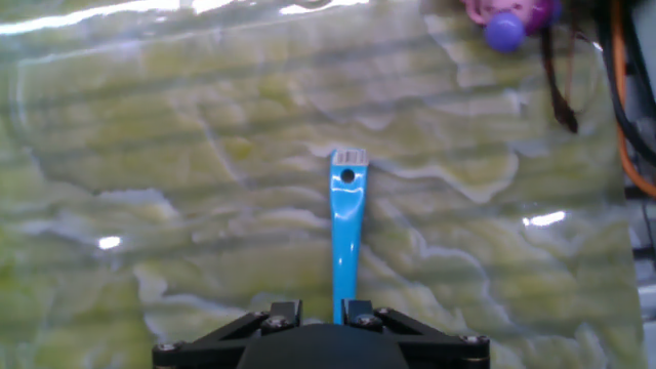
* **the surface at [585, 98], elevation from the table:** 0.0 cm
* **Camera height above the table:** 32.0 cm
